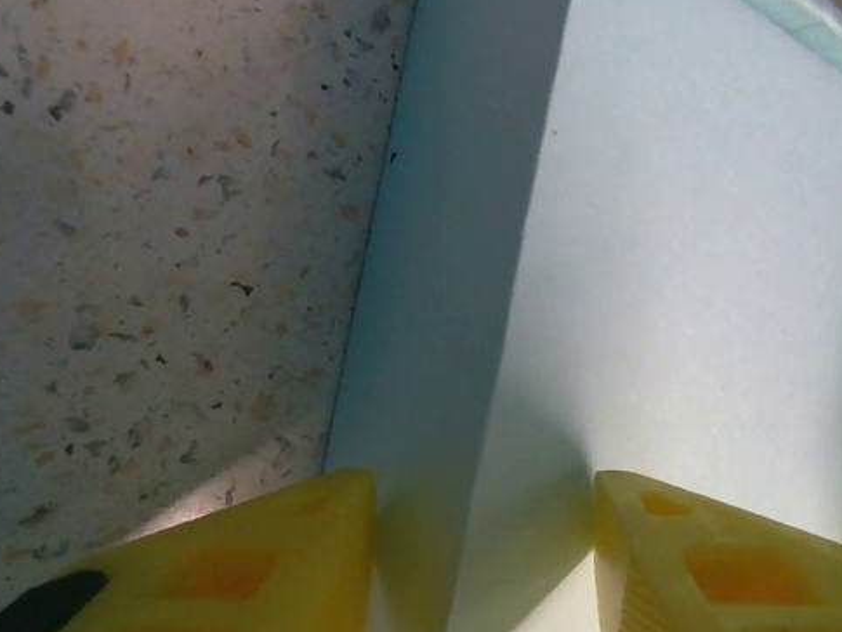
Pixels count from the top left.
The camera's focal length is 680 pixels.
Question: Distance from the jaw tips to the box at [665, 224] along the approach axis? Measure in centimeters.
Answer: Roughly 2.2 centimeters ahead of the tips.

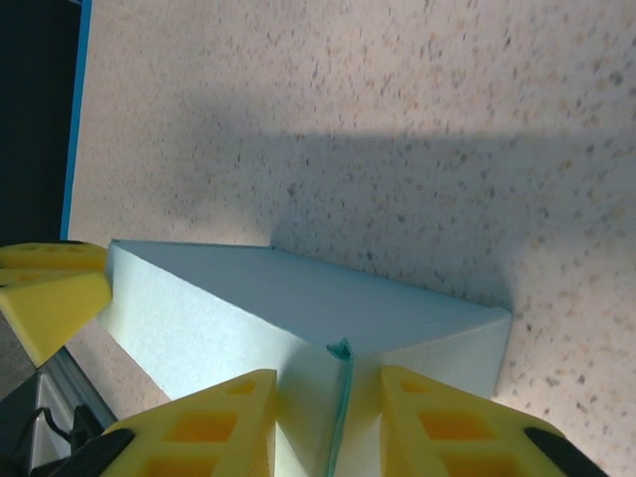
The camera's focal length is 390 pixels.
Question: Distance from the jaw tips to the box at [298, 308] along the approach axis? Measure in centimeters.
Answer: Roughly 2.7 centimeters ahead of the tips.

